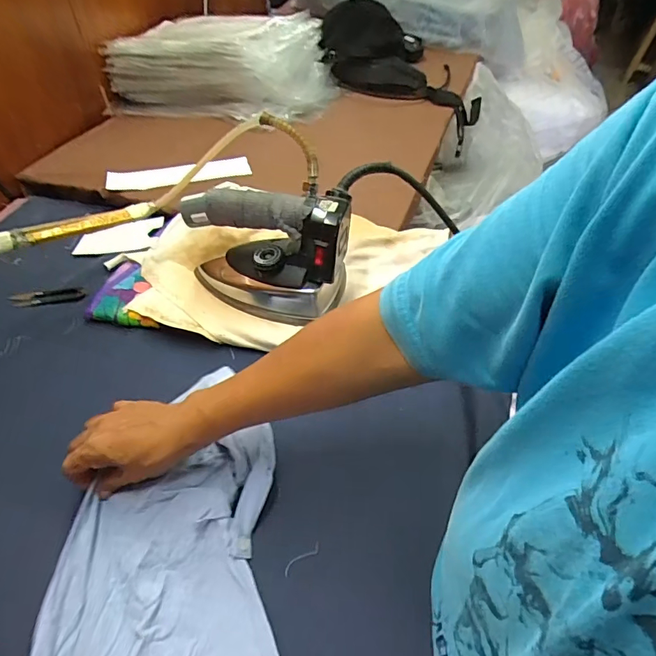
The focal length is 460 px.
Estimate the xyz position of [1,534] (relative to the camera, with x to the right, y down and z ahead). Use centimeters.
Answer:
(-31.5, 19.9, 43.9)

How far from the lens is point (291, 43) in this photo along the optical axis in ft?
2.92

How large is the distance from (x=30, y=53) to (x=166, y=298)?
23.08 inches

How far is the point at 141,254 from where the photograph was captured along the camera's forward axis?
64.9 centimetres

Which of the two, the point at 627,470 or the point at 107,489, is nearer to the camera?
the point at 627,470

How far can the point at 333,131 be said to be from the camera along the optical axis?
3.251 ft

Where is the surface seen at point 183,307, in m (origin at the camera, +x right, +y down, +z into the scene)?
(-0.180, -0.026, 0.569)

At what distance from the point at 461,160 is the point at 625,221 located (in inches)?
38.65

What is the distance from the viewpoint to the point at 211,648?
34.9cm

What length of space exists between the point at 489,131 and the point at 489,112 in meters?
0.04

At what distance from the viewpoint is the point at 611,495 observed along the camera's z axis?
0.17m

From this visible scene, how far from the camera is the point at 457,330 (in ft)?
0.91

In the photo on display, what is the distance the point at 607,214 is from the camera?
18.2cm

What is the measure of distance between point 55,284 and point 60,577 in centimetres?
41.2

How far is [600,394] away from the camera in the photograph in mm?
186

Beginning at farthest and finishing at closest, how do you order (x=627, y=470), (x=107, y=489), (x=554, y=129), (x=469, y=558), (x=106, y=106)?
(x=554, y=129)
(x=106, y=106)
(x=107, y=489)
(x=469, y=558)
(x=627, y=470)

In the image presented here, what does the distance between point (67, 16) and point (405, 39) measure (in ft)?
2.37

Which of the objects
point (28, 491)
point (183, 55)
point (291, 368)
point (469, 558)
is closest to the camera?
point (469, 558)

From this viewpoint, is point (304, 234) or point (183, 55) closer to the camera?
point (304, 234)

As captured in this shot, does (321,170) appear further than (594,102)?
No

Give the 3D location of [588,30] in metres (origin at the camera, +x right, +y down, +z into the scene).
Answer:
(1.250, -1.428, 2.212)

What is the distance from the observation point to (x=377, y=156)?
108.2 centimetres
